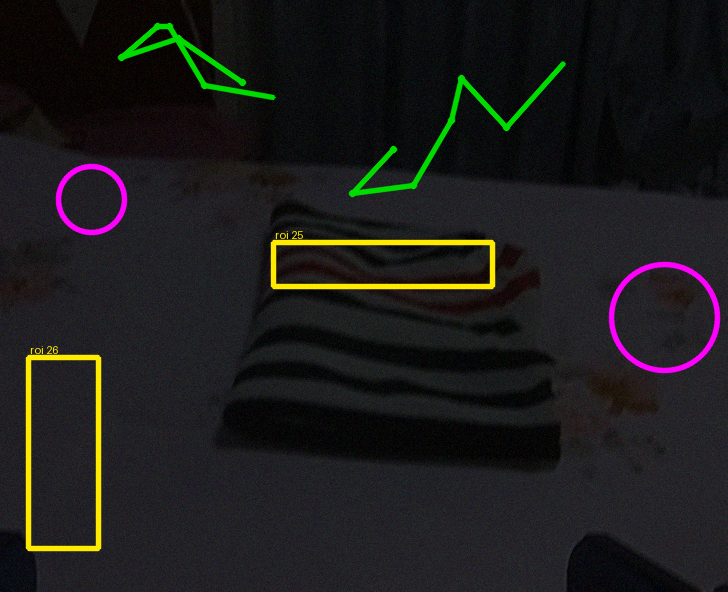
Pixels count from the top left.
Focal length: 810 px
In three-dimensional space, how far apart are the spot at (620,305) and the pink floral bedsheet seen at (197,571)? 17.4 inches
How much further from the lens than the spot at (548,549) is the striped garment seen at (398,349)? 5.4 inches
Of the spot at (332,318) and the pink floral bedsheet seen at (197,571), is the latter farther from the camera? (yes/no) no
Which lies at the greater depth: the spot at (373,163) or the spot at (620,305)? the spot at (373,163)
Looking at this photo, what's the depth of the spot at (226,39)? 72.2 inches
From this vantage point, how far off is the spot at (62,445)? 19.3 inches
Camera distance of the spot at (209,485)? 18.6 inches
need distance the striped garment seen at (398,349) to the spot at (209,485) 6.8 inches
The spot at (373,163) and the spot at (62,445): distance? 59.3 inches
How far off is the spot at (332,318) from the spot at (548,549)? 9.3 inches
